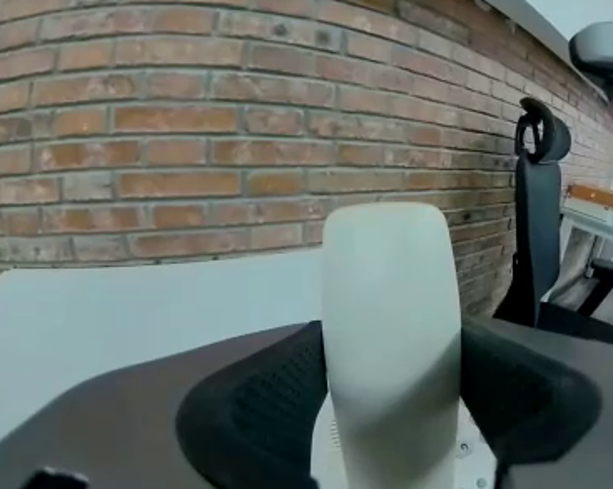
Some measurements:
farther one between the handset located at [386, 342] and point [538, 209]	point [538, 209]
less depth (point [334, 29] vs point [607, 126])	point [334, 29]
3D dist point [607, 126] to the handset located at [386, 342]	211.8 cm
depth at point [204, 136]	43.5 cm
